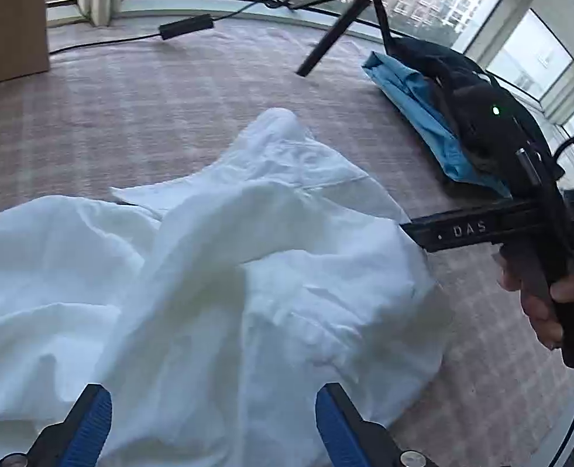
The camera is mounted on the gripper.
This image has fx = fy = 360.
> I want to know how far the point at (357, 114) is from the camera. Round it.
17 inches
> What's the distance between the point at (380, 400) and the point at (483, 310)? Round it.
8 inches
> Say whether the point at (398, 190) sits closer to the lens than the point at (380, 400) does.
nope
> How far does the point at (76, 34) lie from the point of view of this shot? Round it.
14 inches
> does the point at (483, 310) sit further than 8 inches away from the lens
yep
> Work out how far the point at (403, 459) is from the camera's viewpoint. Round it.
3 inches
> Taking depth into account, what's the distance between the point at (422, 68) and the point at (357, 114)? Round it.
5 inches
